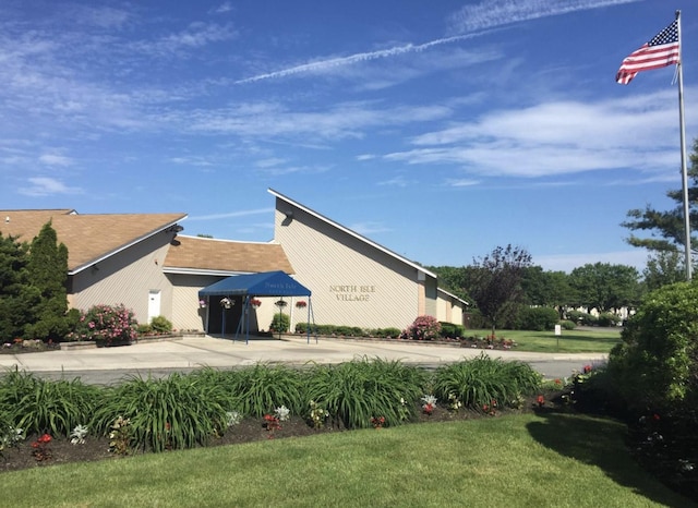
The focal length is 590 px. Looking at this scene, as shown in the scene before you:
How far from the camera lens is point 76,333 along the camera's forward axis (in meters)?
21.0

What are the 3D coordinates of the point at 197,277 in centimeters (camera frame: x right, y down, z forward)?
(-730, 113, 2862)

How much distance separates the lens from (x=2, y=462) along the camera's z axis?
19.6 feet

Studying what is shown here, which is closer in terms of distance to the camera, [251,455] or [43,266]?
[251,455]

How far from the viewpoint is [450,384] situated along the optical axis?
29.6 feet

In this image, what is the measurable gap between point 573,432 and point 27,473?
249 inches

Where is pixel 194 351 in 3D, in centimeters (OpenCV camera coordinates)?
(-524, 331, 2011)

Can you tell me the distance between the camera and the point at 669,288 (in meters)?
6.43

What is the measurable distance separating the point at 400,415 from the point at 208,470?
3.17 metres

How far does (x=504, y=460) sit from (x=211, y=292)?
2222cm

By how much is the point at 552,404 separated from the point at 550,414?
0.61 meters

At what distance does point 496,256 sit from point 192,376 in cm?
2128

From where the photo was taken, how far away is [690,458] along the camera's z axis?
6449mm

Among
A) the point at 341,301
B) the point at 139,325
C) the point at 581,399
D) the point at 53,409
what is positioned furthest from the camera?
the point at 341,301

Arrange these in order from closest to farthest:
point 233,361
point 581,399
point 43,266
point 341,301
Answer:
point 581,399
point 233,361
point 43,266
point 341,301

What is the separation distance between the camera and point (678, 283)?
6.36 meters

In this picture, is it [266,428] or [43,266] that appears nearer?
[266,428]

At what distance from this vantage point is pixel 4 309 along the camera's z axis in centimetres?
1889

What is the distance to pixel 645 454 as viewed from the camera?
6734 millimetres

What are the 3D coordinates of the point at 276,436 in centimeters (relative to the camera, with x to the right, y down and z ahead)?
(-89, 224, 728)

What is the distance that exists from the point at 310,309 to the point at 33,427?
2173 centimetres

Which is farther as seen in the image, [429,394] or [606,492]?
[429,394]

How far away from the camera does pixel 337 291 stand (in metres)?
30.0
